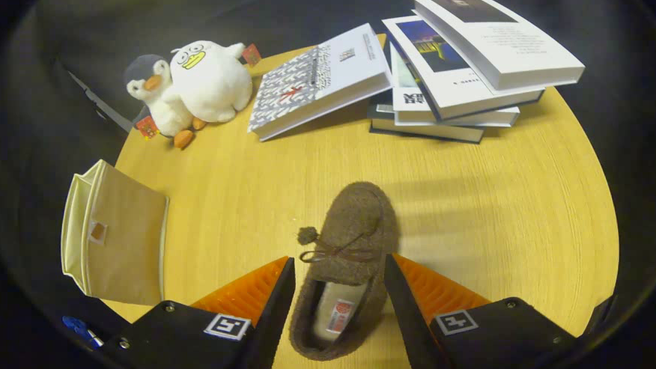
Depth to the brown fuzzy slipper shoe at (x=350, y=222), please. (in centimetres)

25.6

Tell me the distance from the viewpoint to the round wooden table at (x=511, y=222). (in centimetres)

24.9

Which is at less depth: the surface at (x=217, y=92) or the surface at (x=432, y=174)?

surface at (x=432, y=174)

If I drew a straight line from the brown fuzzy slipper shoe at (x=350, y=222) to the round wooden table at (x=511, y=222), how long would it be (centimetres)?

21.0

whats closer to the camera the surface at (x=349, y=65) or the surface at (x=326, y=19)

surface at (x=349, y=65)

